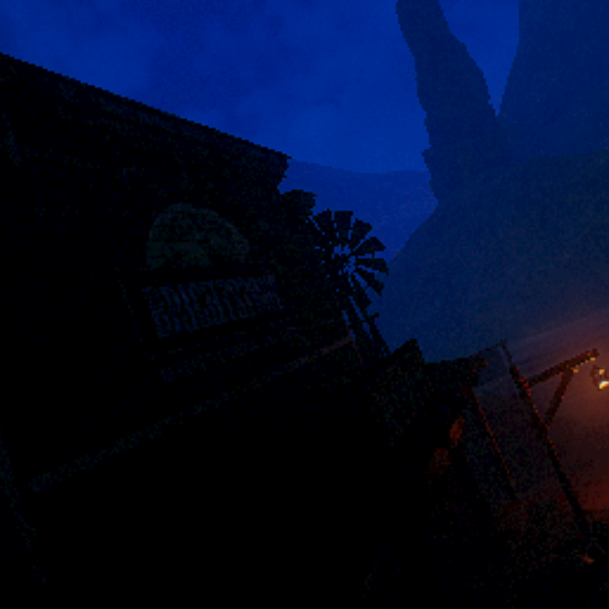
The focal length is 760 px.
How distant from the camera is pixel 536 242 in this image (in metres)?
59.5

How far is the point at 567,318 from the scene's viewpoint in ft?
167

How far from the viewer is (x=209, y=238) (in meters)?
11.3

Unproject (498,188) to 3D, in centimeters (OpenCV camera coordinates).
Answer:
(1930, -1140, 7261)

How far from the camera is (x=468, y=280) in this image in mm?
70573

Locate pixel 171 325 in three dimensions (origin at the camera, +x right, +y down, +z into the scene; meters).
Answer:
(-1.51, 0.20, 9.38)

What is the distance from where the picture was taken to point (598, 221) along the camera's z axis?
180ft

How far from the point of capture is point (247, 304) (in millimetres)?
11611

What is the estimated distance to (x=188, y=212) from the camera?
10940 mm

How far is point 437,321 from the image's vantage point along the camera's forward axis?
71282mm

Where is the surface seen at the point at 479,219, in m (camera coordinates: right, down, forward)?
(17.35, -8.34, 72.89)

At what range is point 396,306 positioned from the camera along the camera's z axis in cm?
7984
